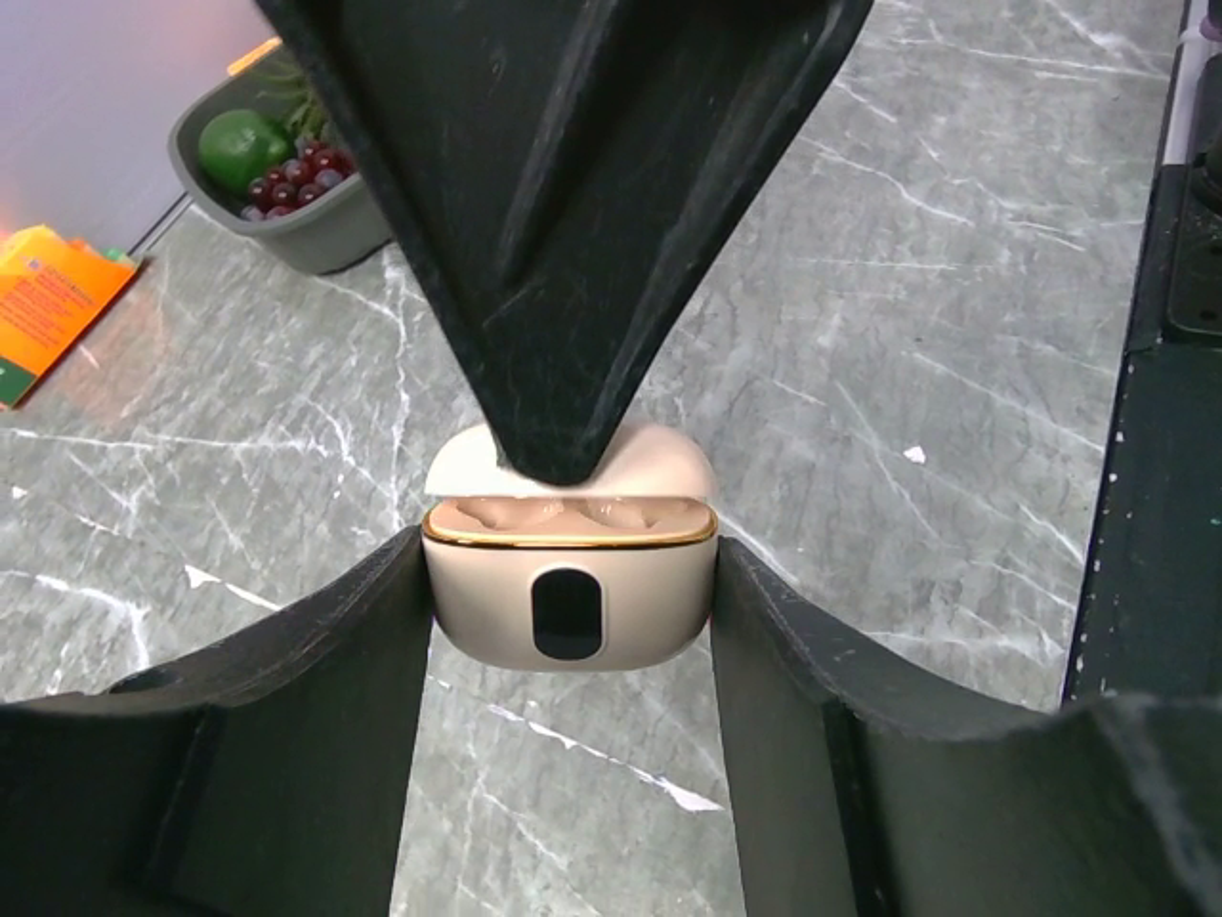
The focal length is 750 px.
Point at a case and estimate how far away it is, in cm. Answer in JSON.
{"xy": [569, 597], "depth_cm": 12.9}
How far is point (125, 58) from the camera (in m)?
0.625
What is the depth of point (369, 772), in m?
0.104
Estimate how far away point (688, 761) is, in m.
0.295
